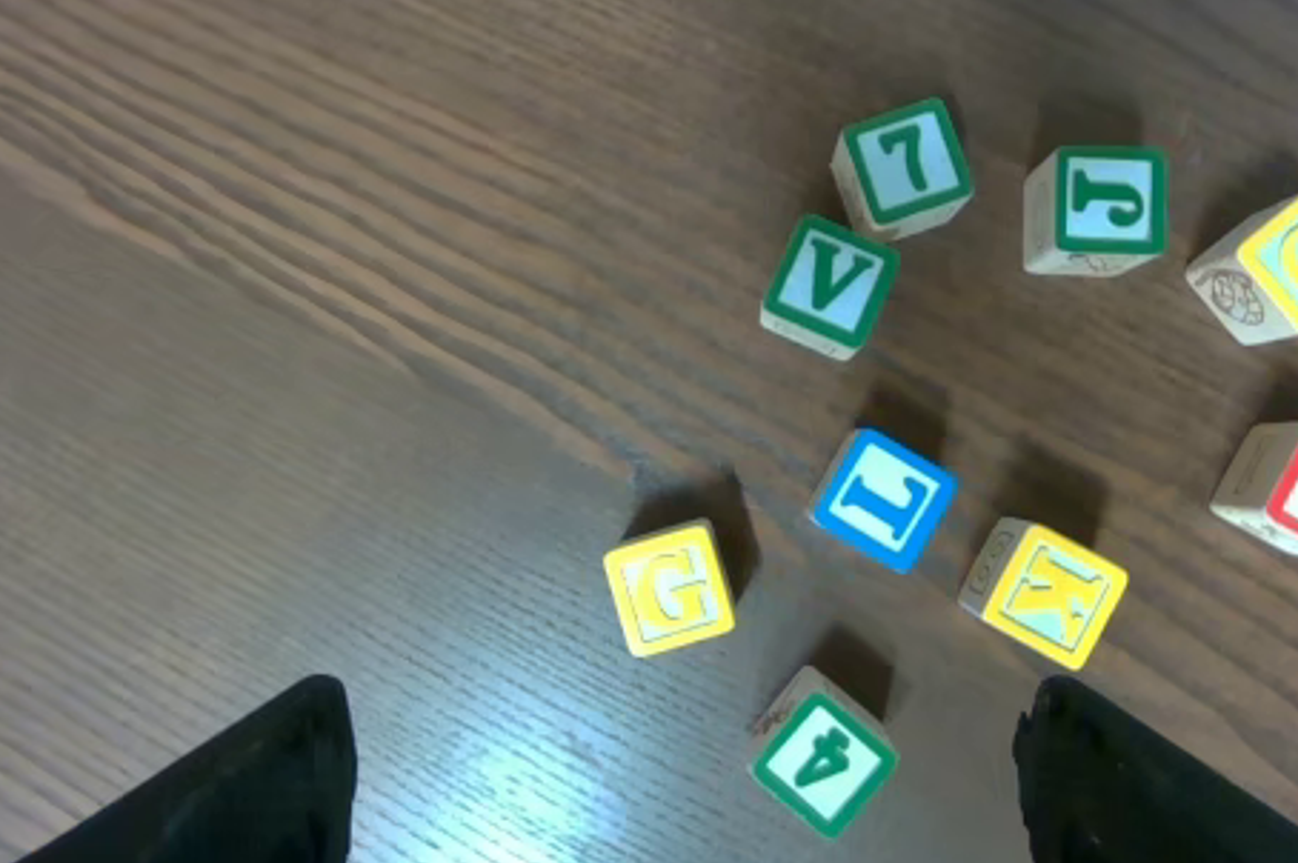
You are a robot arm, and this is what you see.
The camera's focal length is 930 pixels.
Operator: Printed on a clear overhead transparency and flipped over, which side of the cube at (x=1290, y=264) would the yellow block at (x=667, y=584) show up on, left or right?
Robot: right
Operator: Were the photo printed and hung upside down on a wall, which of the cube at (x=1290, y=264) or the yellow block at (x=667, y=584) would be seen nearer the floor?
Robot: the cube
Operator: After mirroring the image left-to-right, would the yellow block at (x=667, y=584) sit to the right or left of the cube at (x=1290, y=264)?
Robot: right
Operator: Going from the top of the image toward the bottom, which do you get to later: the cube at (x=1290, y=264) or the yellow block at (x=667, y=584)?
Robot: the yellow block
